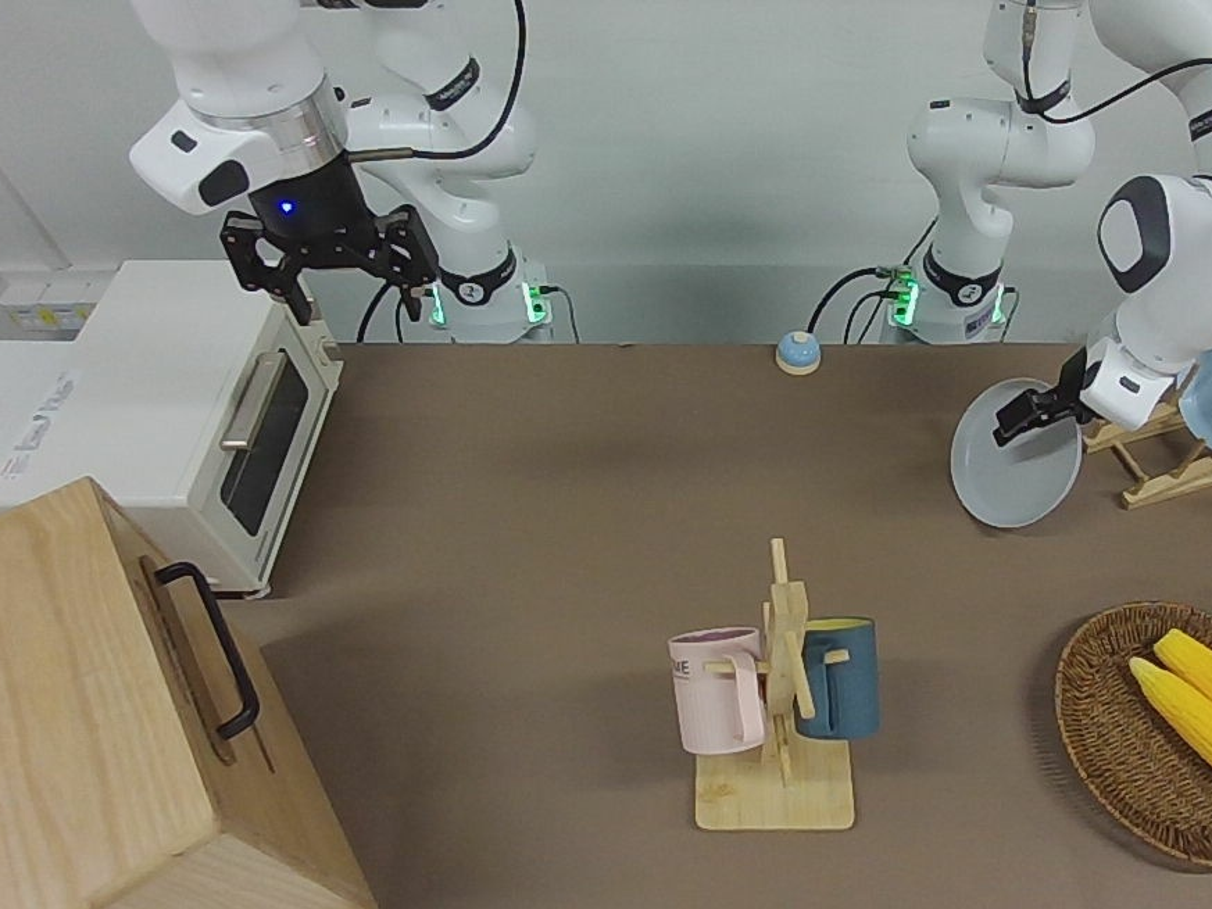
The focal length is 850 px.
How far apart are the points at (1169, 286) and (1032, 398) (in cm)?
18.8
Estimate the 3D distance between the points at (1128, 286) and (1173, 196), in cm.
8.5
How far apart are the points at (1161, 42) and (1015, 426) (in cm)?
39.1
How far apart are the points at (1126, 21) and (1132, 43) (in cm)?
2.4
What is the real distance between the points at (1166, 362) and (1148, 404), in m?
0.043
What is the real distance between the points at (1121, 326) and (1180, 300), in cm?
7.0
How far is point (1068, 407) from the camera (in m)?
0.936
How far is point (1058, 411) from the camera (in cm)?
94.0
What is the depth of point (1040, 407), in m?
0.917
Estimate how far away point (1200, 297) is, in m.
0.744
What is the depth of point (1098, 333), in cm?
85.8
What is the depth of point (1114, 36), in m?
0.827
